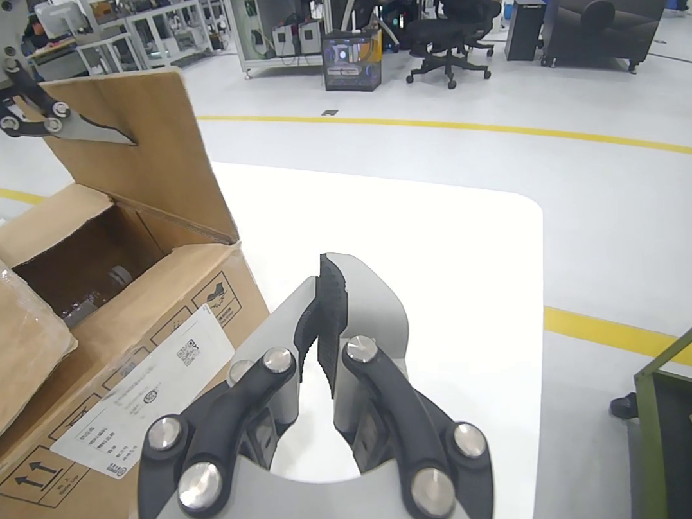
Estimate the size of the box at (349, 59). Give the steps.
Actual size ≈ 49.3 cm
Edge pixels: (323, 59), (380, 59)
Size in the image = 380 - 323 = 57 px
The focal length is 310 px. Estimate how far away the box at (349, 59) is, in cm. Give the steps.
Distance from the camera = focal length · actual size / size in the image = 310 · 49.3 / 57 = 268.1 cm
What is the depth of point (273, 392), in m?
0.080
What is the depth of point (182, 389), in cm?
26.0
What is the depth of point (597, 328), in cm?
94.7
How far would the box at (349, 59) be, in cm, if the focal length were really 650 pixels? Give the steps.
Distance from the camera = focal length · actual size / size in the image = 650 · 49.3 / 57 = 562.2 cm
